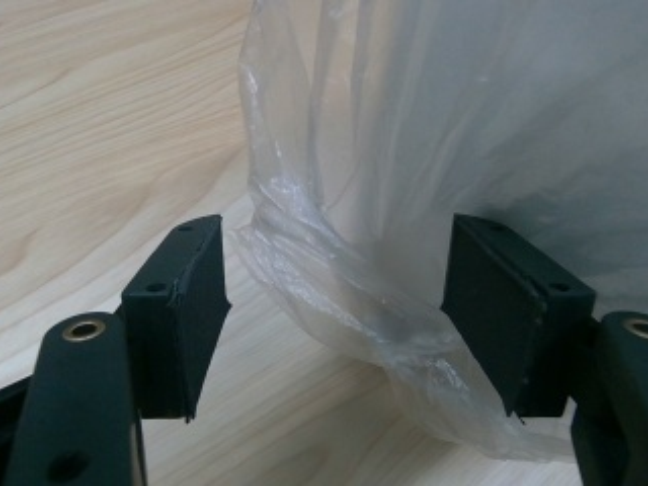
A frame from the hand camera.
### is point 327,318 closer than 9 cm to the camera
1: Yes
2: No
2

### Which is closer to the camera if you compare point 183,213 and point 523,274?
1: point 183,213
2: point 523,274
2

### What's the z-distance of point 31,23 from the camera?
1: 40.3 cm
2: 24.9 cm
2

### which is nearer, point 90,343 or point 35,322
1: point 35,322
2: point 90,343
2

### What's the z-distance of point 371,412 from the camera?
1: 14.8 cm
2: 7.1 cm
1

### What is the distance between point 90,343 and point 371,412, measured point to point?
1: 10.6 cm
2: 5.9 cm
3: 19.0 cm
1

